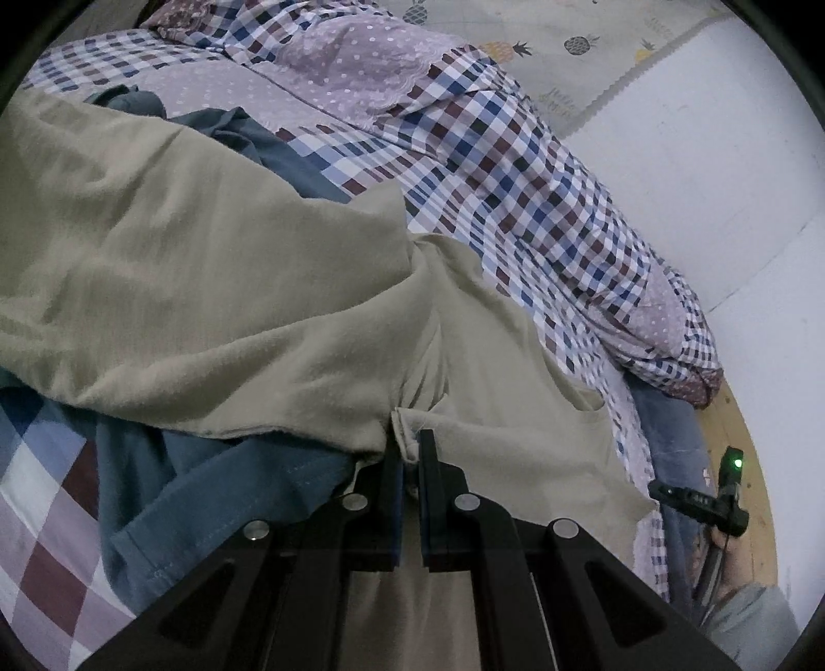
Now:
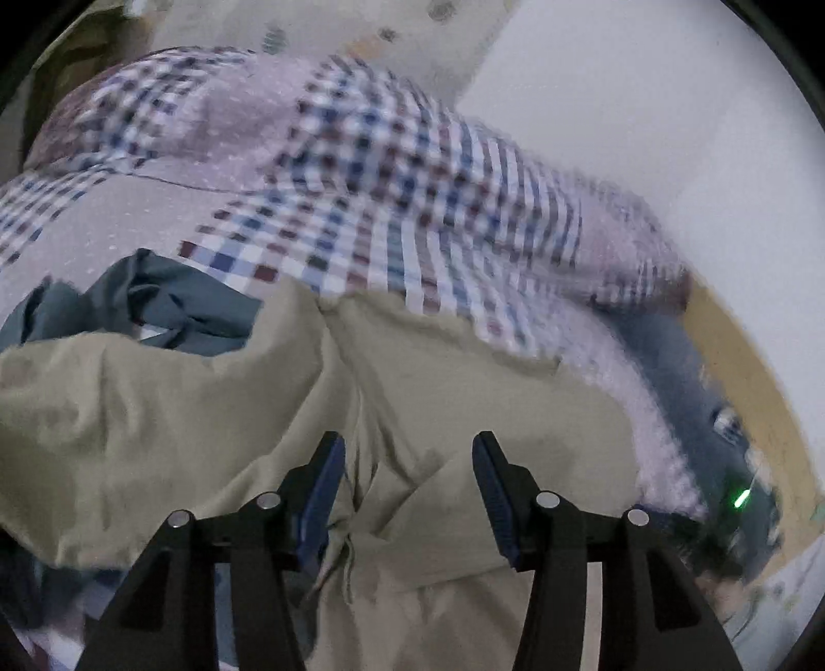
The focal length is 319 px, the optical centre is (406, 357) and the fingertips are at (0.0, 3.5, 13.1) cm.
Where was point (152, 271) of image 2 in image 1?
[245, 130]
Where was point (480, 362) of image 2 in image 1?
[536, 362]
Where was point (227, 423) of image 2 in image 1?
[287, 262]
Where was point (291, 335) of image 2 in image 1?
[395, 219]
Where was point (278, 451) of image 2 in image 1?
[342, 316]
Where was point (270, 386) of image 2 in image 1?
[357, 252]
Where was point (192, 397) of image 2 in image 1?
[262, 210]
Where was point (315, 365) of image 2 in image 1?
[406, 265]
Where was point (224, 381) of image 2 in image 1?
[308, 213]
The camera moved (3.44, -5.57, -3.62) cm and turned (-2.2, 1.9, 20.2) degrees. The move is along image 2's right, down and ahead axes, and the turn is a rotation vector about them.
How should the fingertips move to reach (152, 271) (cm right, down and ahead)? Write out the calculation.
In image 1: (245, 130)
Lens distortion: too large to triangulate
Depth ~ 20.6 cm
Right of the camera ~ -22.4 cm
Down from the camera ~ -7.6 cm
Offset = (right, down, depth) - fingertips = (-22.4, -7.6, 20.6) - (0.0, 3.5, 13.1) = (-22.4, -11.1, 7.5) cm
Between the fingers? no
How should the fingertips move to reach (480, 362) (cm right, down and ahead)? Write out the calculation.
In image 1: (536, 362)
Lens distortion: small
With the camera's turn undone = (536, 362) rotated by (2.2, -1.9, -20.2) degrees = (516, 307)
Disparity in y = 307 - 362 = -55 px
Pixels from centre = 307 - 357 = -50 px
Depth = (focal length * move down - pixels from centre * move ahead) / disparity = (319 * (-5.57) - (-50) * (-3.62)) / (-55) = (-1776.83 - 181) / (-55) = -1957.83 / (-55) = 35.6 cm
Right of the camera = (x - centre x) * depth / focal length = (480 - 406) * 35.6 / 319 = 8.3 cm
Down from the camera = (y - centre y) * depth / focal length = (362 - 357) * 35.6 / 319 = 0.6 cm
Offset = (right, down, depth) - fingertips = (8.3, 0.6, 35.6) - (0.0, 3.5, 13.1) = (8.3, -2.9, 22.5) cm
Between the fingers? no
